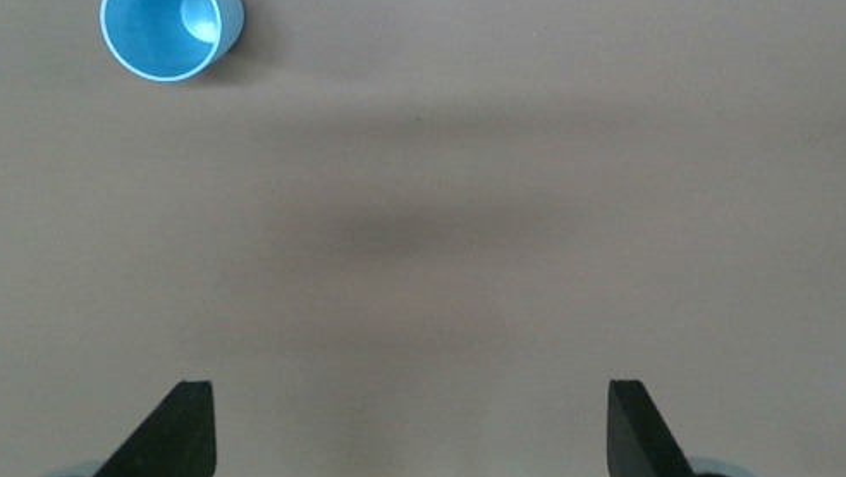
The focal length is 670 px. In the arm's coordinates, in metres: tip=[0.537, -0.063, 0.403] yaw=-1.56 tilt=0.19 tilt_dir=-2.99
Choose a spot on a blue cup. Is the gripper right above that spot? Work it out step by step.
Blue cup: pixel (169, 18)
Spot straight below the gripper: (428, 83)
Error right in the image ≈ -0.199 m
Error up in the image ≈ 0.061 m
Image right, in the arm's axes = (cos(yaw), sin(yaw)) = (cos(-1.56), sin(-1.56)) = (0.011, -1.000)
Image up, in the arm's axes = (-sin(yaw), cos(yaw)) = (1.000, 0.011)
Move = error right × image right + error up × image up = -0.199 × (0.011, -1.000) + 0.061 × (1.000, 0.011) = (0.059, 0.200) m
New position = tip + move = (0.537, -0.063) + (0.059, 0.200) = (0.596, 0.137) m
Length of the move = √(0.059² + 0.200²) = 0.209 m
Lined up (within 0.02 m)? 0.209 ≥ 0.02, so no
